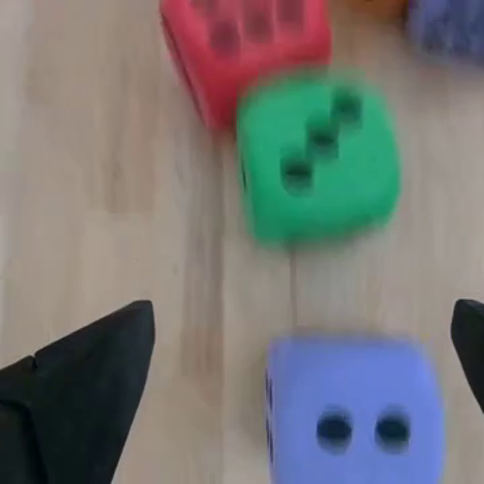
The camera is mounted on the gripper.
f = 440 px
The separation between the fingertips and the green die at pixel (316, 139) measures 130 millimetres.
The sideways correction needed to align the end effector with the tiny red die at pixel (235, 39) is 23 millimetres left.
Viewed through the wrist-mounted camera, the purple die at pixel (471, 31) is displaced vertically from the gripper's boresight by 87 millimetres up.
From the hand's current position, the purple die at pixel (471, 31) is to the right.
